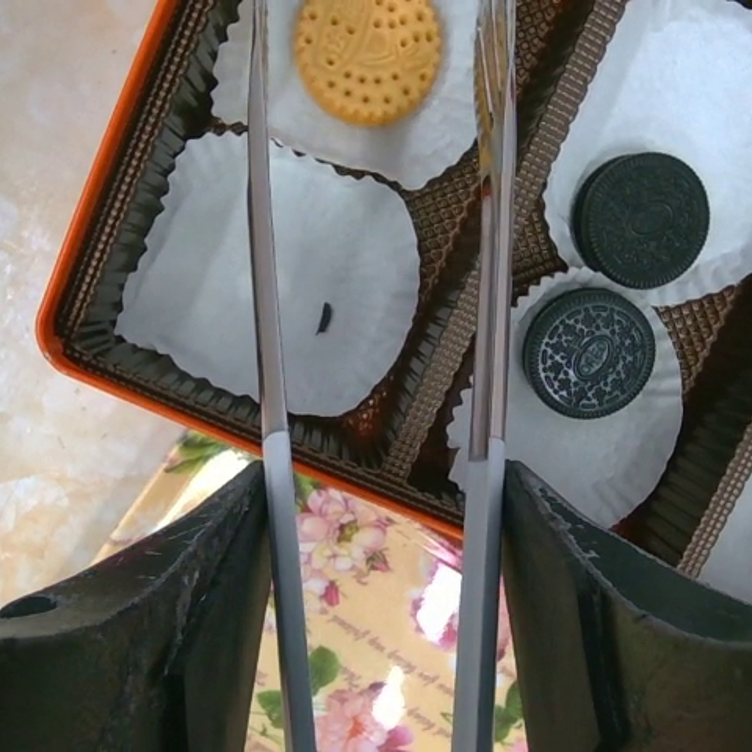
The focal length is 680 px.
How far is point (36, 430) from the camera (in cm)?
23.7
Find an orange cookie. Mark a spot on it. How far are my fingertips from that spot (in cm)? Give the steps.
Where the fingertips would meet: at (389, 474), depth: about 14.9 cm
Orange cookie: at (367, 39), depth: about 21.6 cm
Forward = object depth - fingertip depth = 21.6 - 14.9 = 6.7 cm
Right of the fingertips: about -0.9 cm
Down from the fingertips: about -13.0 cm
Total distance = sqrt(forward^2 + right^2 + down^2) = sqrt(6.7^2 + (-0.9)^2 + (-13.0)^2) = 14.7 cm
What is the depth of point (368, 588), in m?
0.26
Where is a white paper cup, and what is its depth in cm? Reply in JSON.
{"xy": [345, 235], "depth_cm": 23.1}
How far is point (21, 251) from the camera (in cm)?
22.8
